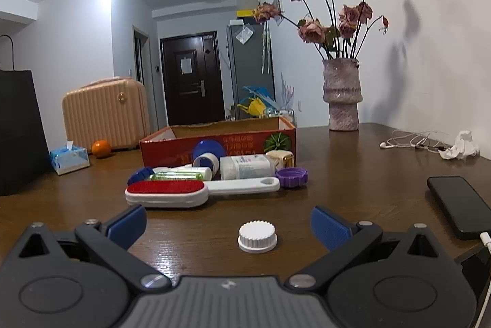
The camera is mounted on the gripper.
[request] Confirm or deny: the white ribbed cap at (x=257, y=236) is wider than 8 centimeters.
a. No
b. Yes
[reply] a
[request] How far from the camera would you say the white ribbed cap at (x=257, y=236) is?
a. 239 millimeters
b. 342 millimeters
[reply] a
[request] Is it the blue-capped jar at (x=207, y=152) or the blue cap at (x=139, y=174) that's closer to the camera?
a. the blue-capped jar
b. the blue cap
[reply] b
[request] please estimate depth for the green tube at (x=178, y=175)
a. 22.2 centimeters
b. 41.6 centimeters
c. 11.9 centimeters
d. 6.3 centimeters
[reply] b
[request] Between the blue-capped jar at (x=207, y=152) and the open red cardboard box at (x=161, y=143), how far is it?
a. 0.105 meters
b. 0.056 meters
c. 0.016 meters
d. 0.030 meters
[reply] a
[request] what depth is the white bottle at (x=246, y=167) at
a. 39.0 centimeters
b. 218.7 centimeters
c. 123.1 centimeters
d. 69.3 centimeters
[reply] a
